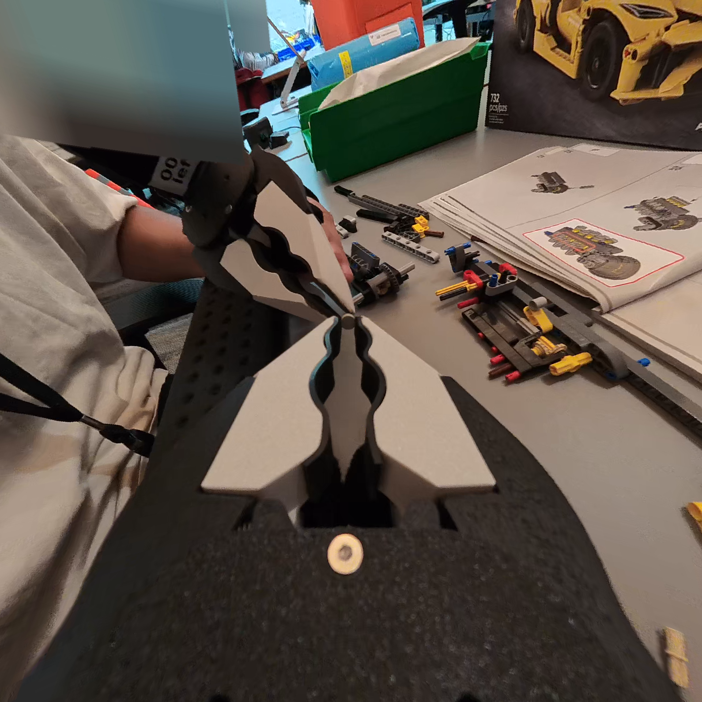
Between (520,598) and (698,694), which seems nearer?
(520,598)

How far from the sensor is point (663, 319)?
0.188 metres

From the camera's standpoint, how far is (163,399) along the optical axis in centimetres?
30.6

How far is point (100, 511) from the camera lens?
0.218 m

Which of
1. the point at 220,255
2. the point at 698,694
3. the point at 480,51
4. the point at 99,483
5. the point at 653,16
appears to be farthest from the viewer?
the point at 480,51

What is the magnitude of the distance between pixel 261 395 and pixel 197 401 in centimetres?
16.8

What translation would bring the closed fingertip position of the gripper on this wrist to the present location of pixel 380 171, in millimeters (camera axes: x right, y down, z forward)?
(50, -287, 343)

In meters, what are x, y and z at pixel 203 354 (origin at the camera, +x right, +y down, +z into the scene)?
(-0.132, 0.003, 0.263)

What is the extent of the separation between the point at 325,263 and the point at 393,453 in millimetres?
125

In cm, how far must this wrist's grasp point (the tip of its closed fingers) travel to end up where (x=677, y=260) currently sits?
23.2

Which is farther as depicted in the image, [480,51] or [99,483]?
[480,51]

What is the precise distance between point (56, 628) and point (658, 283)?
1.466 feet

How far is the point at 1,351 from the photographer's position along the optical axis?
204 millimetres

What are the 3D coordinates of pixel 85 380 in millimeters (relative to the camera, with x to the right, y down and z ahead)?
(-231, 26, 257)

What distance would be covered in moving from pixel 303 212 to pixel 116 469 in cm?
24.7

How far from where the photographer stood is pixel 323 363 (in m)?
0.102

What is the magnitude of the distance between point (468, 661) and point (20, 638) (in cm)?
27.4

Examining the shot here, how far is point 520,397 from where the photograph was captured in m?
0.185

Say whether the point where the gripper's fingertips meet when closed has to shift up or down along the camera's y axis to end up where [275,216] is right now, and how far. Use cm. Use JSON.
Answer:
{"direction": "up", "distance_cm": 6.8}

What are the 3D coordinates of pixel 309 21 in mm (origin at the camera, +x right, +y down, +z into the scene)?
(-427, -3419, 3055)

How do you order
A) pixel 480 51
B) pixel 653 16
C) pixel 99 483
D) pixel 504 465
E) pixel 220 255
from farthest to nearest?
pixel 480 51, pixel 653 16, pixel 99 483, pixel 220 255, pixel 504 465

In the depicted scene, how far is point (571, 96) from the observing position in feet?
1.204

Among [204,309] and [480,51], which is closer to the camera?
[204,309]

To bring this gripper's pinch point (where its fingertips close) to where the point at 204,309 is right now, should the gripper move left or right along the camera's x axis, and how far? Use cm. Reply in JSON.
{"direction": "left", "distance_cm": 15.5}

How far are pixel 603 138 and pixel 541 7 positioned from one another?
172mm

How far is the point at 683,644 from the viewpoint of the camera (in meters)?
0.108

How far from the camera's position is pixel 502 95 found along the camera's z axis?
0.440 metres
